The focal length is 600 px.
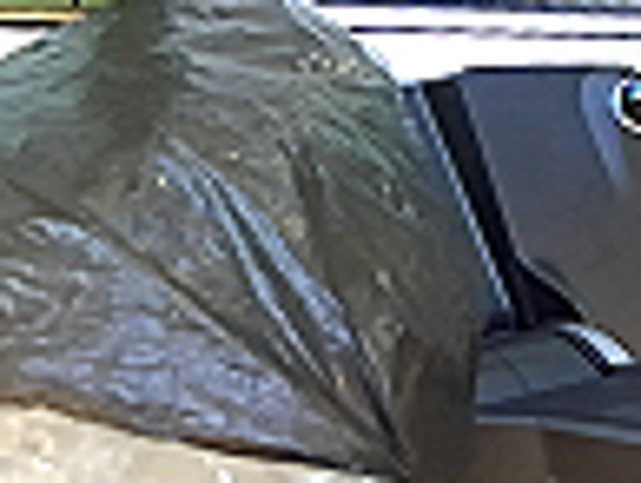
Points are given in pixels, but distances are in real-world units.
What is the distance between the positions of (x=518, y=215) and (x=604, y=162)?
11.4 centimetres

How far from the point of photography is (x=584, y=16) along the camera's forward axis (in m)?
1.021

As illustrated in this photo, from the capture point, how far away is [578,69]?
614 mm

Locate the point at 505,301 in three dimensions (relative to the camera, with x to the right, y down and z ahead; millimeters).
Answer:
(161, 52, 538)

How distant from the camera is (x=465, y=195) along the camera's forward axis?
1.861 feet

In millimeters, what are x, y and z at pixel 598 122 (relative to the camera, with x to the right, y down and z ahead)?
(266, -115, 598)

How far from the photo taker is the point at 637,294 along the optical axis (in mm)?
555

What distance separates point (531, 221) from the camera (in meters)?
0.546

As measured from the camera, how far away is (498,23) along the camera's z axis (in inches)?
38.05

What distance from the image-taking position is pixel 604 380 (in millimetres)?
388

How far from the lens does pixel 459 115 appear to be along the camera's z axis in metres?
0.573

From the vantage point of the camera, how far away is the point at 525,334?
0.444 m

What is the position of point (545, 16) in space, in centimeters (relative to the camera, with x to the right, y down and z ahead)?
(36.0, -36.3, 99.4)
